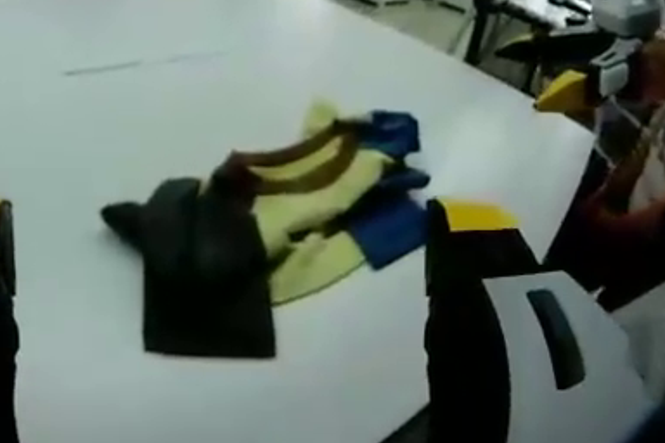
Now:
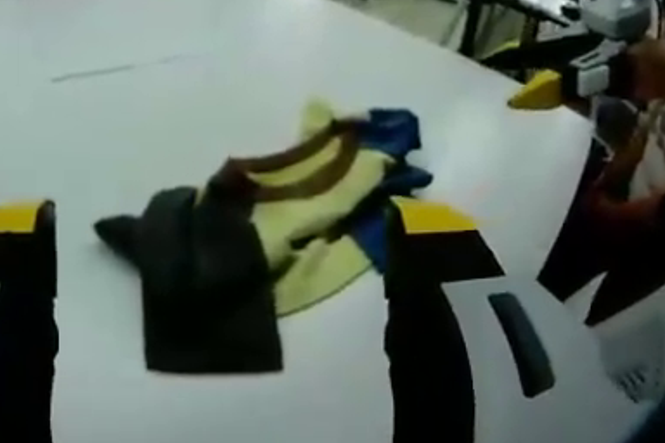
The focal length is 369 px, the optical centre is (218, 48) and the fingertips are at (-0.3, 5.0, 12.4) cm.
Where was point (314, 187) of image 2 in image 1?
[314, 183]
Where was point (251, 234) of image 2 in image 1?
[251, 225]
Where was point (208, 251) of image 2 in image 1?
[209, 240]
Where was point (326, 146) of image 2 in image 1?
[327, 144]
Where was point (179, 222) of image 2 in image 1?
[182, 211]
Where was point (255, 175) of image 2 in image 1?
[257, 169]
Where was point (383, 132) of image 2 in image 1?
[383, 133]
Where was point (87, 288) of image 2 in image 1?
[90, 272]
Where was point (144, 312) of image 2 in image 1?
[145, 296]
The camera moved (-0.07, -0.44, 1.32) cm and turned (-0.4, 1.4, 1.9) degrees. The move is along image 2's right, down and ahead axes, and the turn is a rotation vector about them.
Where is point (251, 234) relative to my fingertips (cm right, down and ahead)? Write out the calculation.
Match in image 1: (251, 225)
Lens distortion: too large to triangulate
Depth ≈ 24.0 cm
Right of the camera ≈ 2.4 cm
Down from the camera ≈ 13.3 cm
From the fingertips = (right, down, depth) - fingertips = (2.4, 13.3, 24.0) - (-0.3, 5.0, 12.4) = (2.7, 8.3, 11.6) cm
Between the fingers? no
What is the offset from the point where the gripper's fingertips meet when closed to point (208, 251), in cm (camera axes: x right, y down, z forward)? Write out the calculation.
Match in image 1: (209, 240)
Lens distortion: too large to triangulate
Depth ≈ 21.7 cm
Right of the camera ≈ -0.7 cm
Down from the camera ≈ 13.4 cm
From the fingertips = (right, down, depth) - fingertips = (-0.7, 13.4, 21.7) - (-0.3, 5.0, 12.4) = (-0.4, 8.4, 9.3) cm
Between the fingers? no
